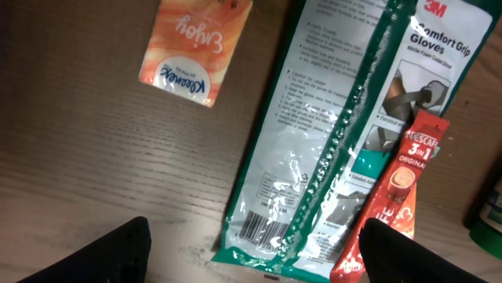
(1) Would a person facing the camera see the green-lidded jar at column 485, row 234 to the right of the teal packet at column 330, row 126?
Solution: no
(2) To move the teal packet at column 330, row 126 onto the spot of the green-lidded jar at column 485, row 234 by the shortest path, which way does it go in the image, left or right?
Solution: right
